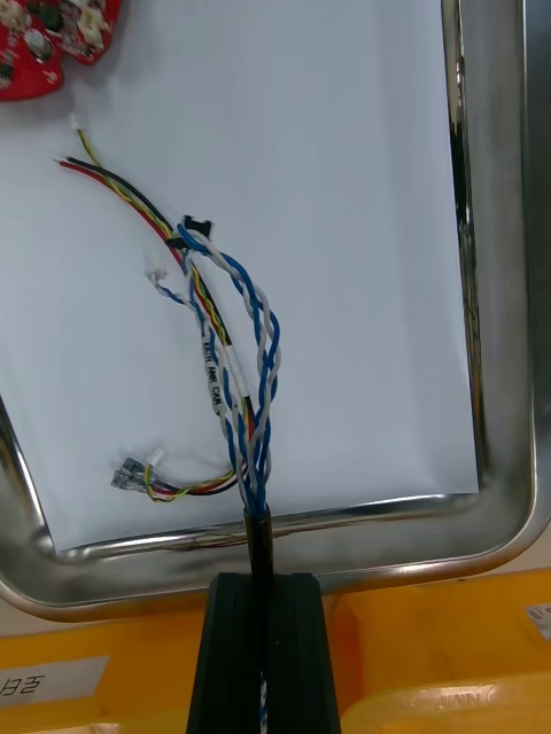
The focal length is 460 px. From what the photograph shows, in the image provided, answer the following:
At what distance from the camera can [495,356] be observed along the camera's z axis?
0.188 metres

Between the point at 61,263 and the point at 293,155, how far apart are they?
0.106m

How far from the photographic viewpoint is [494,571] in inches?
9.19

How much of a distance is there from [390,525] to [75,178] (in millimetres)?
206

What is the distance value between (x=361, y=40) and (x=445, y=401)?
5.86 inches

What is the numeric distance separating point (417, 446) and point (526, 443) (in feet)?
0.151

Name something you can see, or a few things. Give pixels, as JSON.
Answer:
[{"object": "blue-white cable", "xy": [258, 367]}]

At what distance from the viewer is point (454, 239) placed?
0.184 metres

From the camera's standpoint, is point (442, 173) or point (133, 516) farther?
point (133, 516)

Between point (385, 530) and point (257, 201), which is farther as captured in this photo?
point (385, 530)

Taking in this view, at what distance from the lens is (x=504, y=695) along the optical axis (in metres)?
0.169

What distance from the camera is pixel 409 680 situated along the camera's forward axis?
177mm

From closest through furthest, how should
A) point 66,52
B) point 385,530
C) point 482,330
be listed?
point 66,52 → point 482,330 → point 385,530

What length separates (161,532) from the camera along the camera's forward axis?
22.9 centimetres

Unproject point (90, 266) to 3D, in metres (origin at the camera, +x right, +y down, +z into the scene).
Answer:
(-0.074, -0.042, 0.191)

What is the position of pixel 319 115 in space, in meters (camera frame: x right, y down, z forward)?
(0.021, -0.096, 0.172)

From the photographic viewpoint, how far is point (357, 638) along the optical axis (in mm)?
220

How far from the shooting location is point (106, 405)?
21.0 cm
